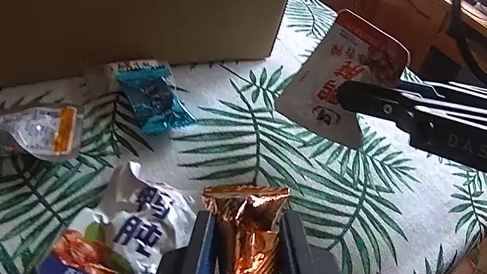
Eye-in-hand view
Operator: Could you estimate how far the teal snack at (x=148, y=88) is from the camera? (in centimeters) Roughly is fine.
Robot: 22 centimeters
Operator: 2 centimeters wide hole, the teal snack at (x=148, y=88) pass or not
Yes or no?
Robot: No
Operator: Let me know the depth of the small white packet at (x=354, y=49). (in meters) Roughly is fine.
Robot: 0.23 meters
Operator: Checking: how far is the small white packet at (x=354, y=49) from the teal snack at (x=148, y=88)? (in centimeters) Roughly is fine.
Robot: 14 centimeters
